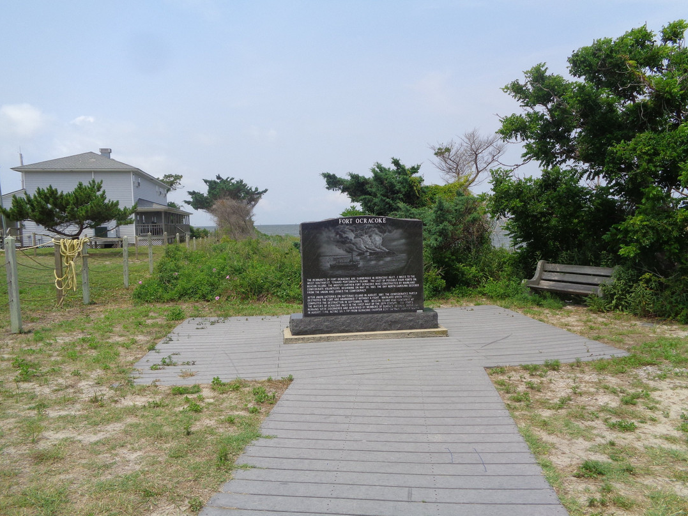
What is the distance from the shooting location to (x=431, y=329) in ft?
26.2

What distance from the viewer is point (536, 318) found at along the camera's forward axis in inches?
364

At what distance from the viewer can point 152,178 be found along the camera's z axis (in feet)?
131

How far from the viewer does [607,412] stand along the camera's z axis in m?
4.57

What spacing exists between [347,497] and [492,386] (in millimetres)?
2714

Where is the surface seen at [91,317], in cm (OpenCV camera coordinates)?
(-500, 118, 971)

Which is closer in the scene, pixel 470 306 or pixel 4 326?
pixel 4 326

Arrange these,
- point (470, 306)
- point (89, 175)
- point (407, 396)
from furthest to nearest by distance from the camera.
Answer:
1. point (89, 175)
2. point (470, 306)
3. point (407, 396)

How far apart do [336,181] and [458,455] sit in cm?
1285

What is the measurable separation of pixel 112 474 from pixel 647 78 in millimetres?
10058

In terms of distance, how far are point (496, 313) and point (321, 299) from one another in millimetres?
3934

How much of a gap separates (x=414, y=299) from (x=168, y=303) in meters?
6.17

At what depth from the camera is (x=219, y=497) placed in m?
3.15

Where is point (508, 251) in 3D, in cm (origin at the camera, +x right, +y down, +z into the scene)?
(426, -16, 1275)

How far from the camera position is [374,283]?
801 centimetres

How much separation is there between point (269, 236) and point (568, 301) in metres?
13.3

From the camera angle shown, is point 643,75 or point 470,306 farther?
point 470,306

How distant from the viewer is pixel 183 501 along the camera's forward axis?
3.12m

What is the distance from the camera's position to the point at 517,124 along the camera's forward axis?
10.7 metres

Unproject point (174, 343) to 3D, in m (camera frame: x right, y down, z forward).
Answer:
(-2.64, 1.33, 7.63)

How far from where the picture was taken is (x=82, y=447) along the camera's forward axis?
3.94 m

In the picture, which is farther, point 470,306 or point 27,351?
point 470,306

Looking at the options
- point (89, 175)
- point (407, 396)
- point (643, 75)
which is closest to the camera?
point (407, 396)
